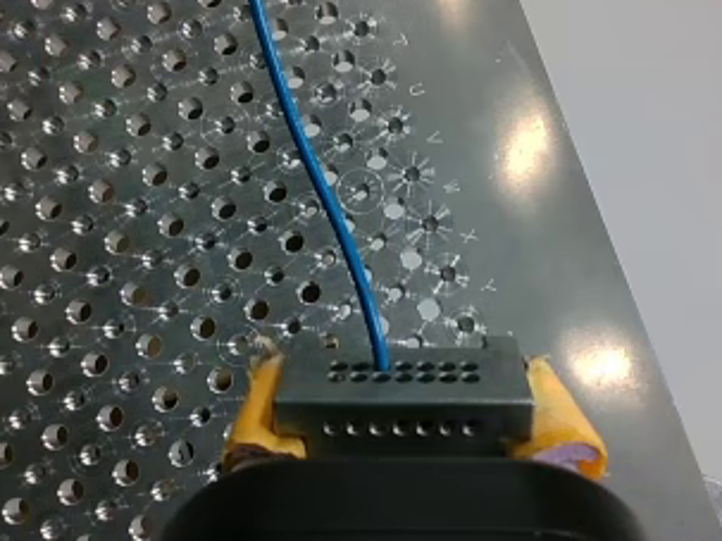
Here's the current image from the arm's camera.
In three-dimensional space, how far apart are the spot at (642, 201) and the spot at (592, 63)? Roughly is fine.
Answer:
6cm.
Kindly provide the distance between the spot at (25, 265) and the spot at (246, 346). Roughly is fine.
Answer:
9cm.
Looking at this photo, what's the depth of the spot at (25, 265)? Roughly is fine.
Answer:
27cm.
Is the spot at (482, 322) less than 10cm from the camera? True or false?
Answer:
False.
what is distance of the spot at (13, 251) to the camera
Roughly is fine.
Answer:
27cm.
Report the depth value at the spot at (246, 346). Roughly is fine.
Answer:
26cm.
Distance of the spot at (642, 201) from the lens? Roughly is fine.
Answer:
27cm.
